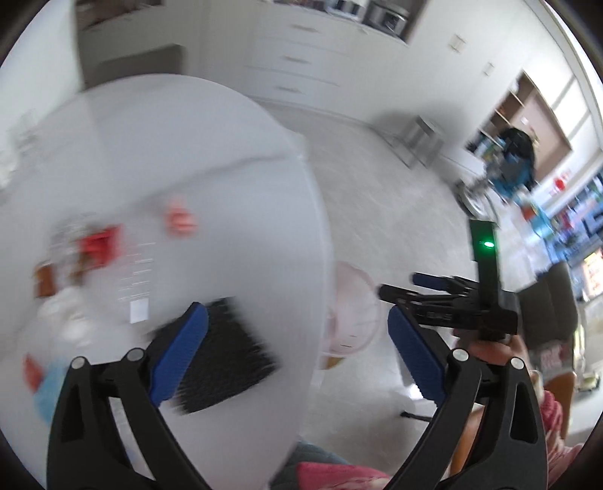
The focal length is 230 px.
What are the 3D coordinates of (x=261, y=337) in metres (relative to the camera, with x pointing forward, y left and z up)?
(0.270, 0.044, -0.114)

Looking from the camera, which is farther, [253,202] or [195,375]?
[253,202]

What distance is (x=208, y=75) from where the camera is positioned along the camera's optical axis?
4.953 feet

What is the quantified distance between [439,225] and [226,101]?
5.640 ft

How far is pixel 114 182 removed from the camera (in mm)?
314

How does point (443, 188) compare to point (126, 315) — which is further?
point (443, 188)

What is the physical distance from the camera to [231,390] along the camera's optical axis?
212 mm

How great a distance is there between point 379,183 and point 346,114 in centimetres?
82.2

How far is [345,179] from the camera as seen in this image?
60.29 inches

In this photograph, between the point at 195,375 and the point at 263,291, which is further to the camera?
the point at 263,291

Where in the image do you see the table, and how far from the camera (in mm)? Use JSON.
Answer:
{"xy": [226, 158], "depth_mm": 389}

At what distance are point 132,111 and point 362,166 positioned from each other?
1581 millimetres

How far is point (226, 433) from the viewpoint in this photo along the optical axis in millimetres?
201

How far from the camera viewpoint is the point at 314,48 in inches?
52.08

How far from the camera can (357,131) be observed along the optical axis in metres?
1.891

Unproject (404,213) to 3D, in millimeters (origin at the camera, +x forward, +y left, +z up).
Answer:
(1526, -765, 236)

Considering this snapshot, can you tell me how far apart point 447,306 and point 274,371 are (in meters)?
0.206

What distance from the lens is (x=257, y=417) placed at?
220 mm
